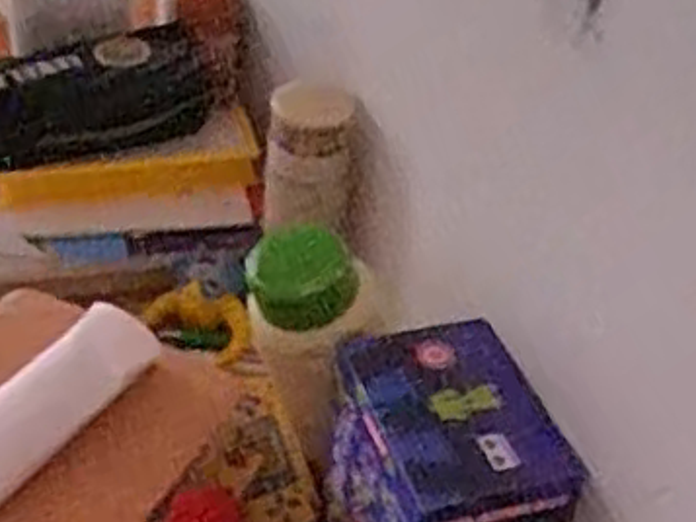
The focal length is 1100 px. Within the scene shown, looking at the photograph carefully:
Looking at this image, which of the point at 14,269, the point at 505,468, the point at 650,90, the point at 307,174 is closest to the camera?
the point at 505,468

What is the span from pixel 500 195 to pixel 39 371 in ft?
0.912

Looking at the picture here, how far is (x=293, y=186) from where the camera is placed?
0.707 meters

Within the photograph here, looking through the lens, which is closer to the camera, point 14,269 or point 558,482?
point 558,482

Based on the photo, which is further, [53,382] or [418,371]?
[53,382]

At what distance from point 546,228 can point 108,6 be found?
456mm

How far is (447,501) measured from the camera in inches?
20.39

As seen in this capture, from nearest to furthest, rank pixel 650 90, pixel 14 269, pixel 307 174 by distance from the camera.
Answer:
pixel 650 90 → pixel 307 174 → pixel 14 269

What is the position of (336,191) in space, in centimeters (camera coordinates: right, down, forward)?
(-0.8, -4.4, 69.6)

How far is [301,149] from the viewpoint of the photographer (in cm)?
69.8

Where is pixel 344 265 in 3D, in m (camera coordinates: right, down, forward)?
(-0.002, 0.002, 0.569)

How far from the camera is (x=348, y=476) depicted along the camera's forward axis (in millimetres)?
583

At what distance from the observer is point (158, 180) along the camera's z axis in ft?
2.786

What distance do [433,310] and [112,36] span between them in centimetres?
40.9

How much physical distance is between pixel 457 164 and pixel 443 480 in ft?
0.594

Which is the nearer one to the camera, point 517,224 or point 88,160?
point 517,224

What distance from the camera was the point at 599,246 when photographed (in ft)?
1.996

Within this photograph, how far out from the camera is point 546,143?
23.72 inches

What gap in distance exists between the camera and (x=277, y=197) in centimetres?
71.8

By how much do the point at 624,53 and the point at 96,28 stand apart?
0.472 m

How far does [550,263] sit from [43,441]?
299 mm

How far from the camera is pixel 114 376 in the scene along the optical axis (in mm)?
633

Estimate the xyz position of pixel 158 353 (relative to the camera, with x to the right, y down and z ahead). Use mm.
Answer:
(-114, 56, 653)
